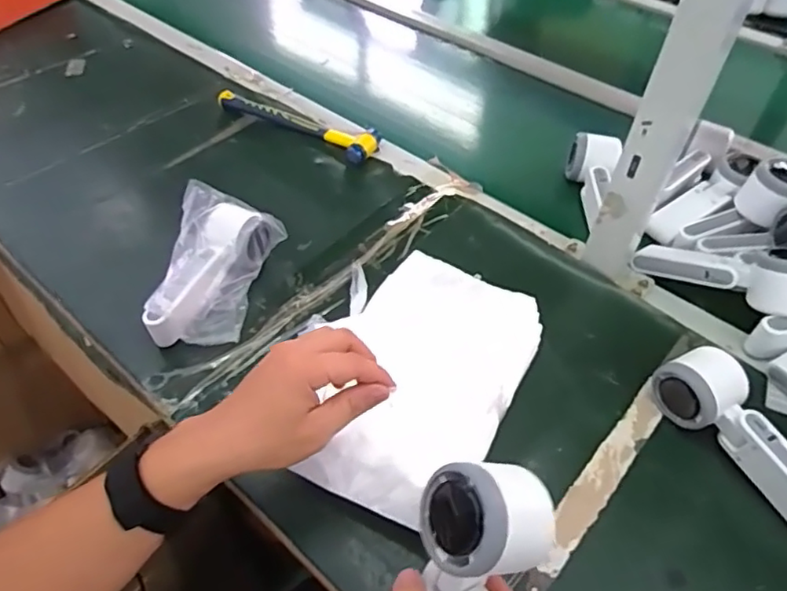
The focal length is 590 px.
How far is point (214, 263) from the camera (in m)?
0.562
